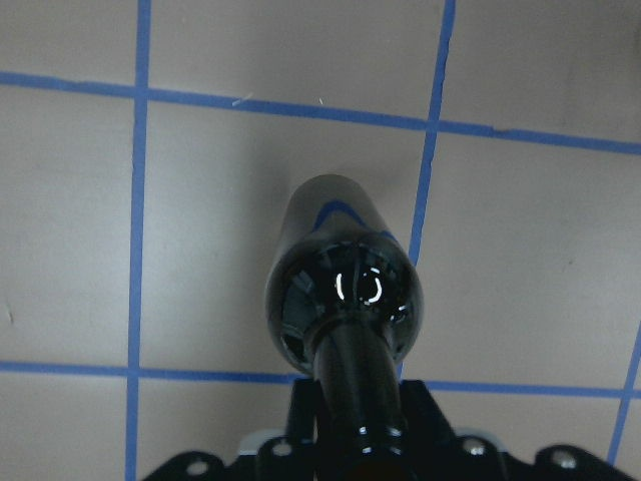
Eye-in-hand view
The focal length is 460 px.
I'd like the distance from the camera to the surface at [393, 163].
0.401 m
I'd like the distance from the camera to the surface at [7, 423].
0.415 m
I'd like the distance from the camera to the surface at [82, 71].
0.363 m
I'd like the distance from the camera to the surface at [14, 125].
0.366 m
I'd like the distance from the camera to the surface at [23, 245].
0.385 m
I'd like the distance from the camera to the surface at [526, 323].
0.444 m
